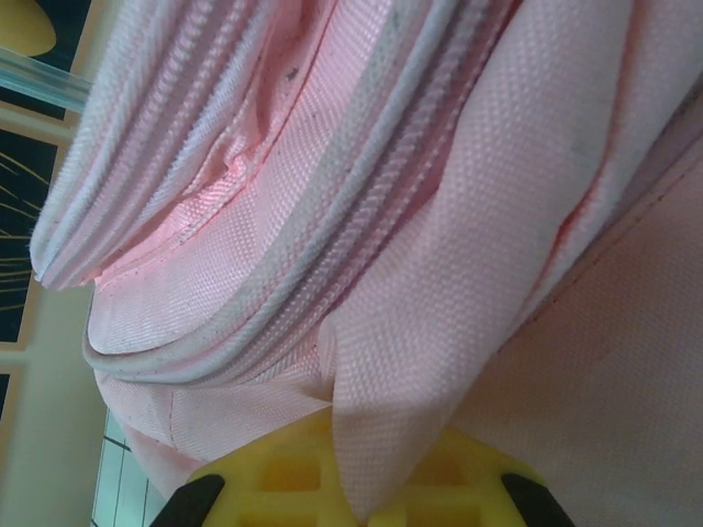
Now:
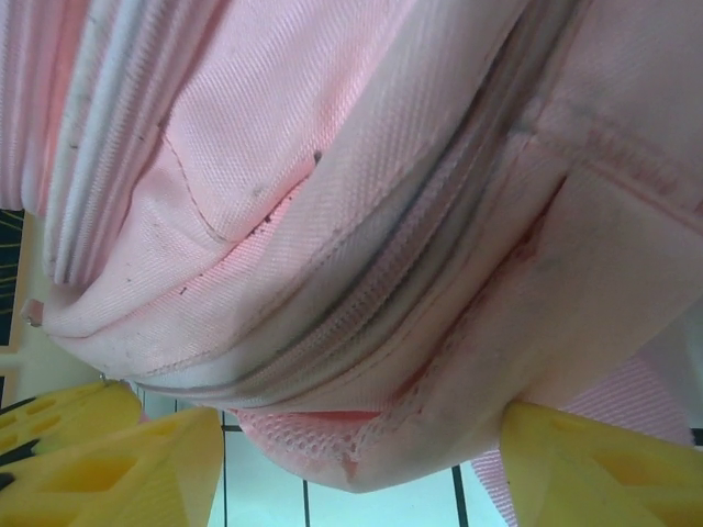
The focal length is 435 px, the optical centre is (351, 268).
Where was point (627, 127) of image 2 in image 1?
out of view
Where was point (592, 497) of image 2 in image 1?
on the gripper
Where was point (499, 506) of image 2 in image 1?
out of view
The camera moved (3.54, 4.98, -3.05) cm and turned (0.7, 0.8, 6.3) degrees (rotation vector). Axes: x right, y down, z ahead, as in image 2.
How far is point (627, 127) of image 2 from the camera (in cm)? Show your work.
Same point in image 1: out of view, so can't triangulate
Estimated depth ≈ 6.5 cm
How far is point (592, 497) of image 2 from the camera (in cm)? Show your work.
Same point in image 1: it moves with the camera, so can't triangulate
Estimated depth ≈ 5.9 cm
